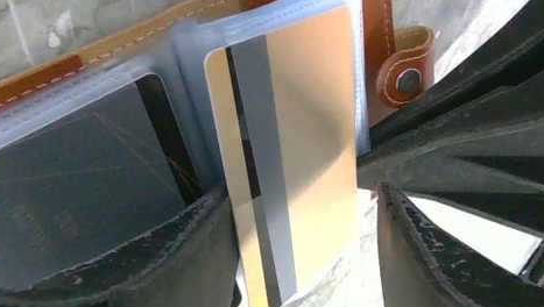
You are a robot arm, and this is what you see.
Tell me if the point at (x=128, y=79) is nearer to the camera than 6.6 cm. no
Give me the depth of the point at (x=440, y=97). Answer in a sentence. In camera coordinates, the point at (x=440, y=97) has a depth of 15.4 cm.
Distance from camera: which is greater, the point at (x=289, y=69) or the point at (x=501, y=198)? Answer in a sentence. Checking the point at (x=289, y=69) against the point at (x=501, y=198), the farther from the camera turns out to be the point at (x=501, y=198).
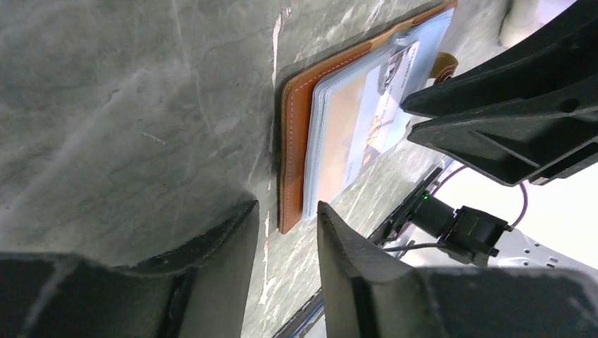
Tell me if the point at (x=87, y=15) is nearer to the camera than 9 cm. yes
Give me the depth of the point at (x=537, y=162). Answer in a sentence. In camera coordinates, the point at (x=537, y=162) has a depth of 18.9 cm.
